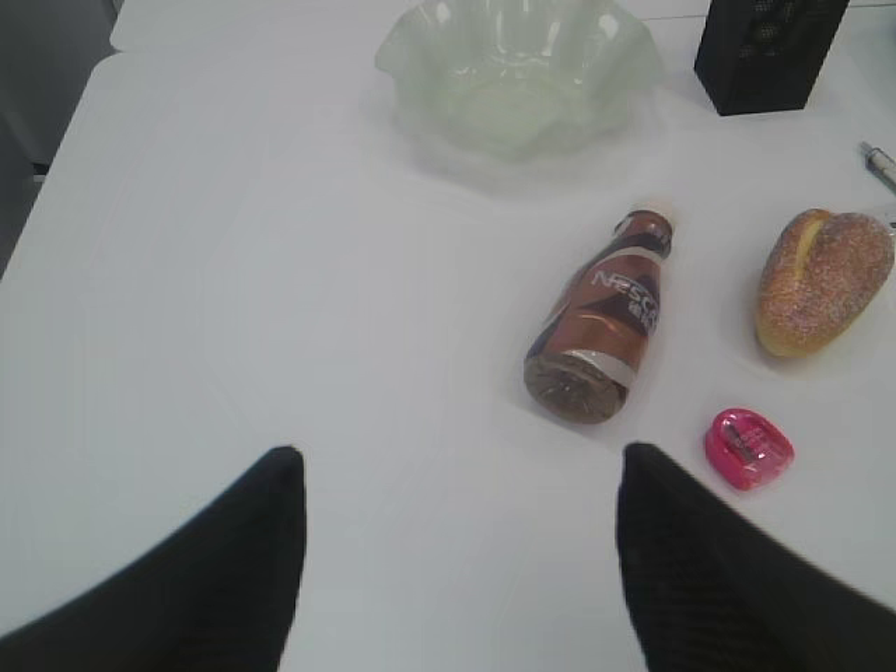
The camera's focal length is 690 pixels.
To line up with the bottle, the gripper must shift right.
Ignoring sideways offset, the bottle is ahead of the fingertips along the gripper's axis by 21.8 cm.
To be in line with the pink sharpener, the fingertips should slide 15.3 cm right.
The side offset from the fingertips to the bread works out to 20.7 cm right.
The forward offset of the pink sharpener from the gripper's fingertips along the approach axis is 21.4 cm.
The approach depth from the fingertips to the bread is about 27.0 cm.
